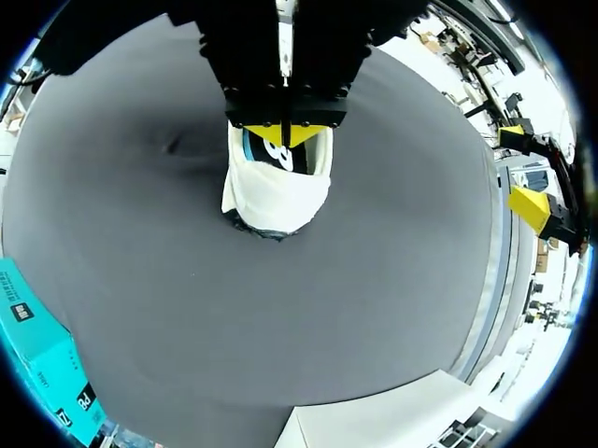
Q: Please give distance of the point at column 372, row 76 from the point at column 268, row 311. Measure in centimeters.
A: roughly 39.2 centimeters
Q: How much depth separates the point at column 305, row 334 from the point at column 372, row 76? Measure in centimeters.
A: That's about 4.8 centimeters.
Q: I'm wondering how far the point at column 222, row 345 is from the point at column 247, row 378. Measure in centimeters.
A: ~6.3 centimeters
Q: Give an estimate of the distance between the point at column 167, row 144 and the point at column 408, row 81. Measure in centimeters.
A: About 45.0 centimeters, straight-line.
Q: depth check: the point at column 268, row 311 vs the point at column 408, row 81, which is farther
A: The point at column 408, row 81 is deeper.
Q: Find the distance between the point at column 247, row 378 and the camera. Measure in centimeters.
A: The camera is 18.4 centimeters from the point at column 247, row 378.
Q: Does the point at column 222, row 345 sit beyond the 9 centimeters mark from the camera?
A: Yes
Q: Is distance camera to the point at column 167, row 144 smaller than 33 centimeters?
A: Yes
